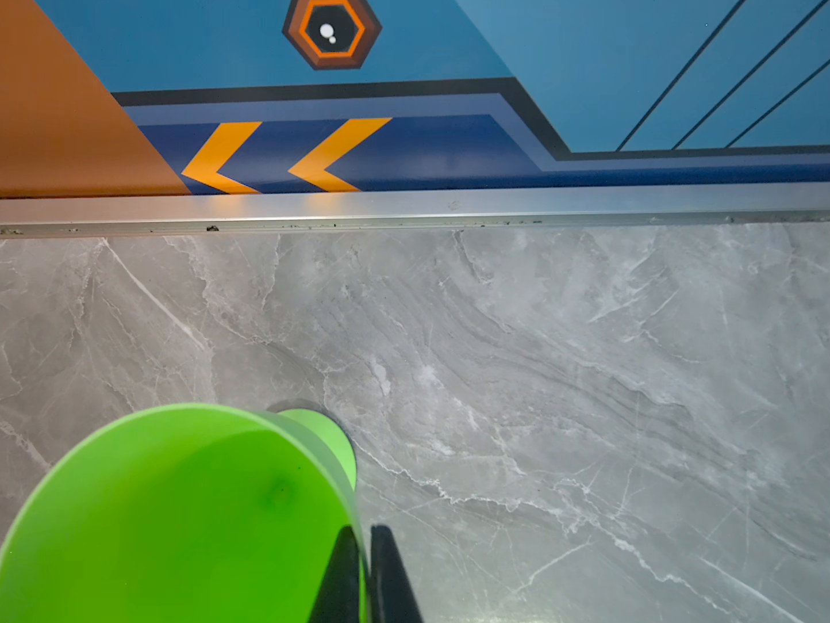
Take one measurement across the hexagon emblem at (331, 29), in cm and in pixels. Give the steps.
Real size ≈ 4.8 cm
Edges: (283, 29), (380, 29)
Apparent size = 380 − 283 = 97 px
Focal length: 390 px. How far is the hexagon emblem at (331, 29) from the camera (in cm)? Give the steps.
Distance = focal length × real size ÷ apparent size = 390 × 4.8 ÷ 97 = 19.3 cm
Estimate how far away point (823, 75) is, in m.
0.211
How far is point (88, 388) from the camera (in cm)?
26.8
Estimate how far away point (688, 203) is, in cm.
28.8
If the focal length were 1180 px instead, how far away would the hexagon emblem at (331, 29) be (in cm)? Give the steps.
Distance = focal length × real size ÷ apparent size = 1180 × 4.8 ÷ 97 = 58.4 cm
